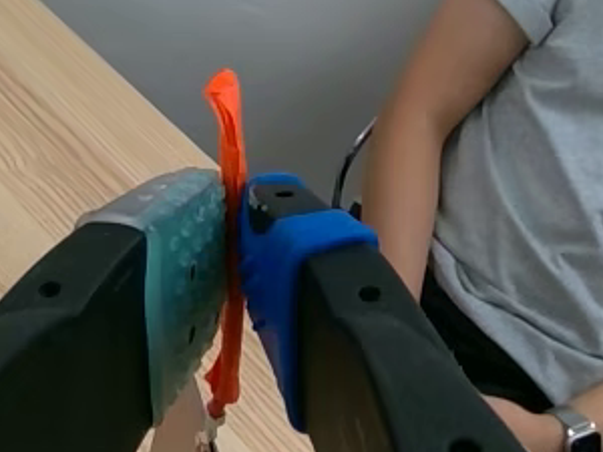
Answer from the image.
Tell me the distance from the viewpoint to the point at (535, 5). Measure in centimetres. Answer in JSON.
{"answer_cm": 74.5}
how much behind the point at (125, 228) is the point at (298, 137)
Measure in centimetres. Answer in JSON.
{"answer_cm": 103.7}
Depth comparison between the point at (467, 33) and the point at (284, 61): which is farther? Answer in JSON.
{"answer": "point at (284, 61)"}
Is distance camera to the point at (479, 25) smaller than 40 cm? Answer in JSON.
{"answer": false}
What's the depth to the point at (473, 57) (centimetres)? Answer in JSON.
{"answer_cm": 77.9}
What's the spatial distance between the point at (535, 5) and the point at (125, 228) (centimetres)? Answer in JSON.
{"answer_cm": 72.2}
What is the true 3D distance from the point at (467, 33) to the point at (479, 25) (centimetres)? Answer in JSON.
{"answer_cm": 1.4}
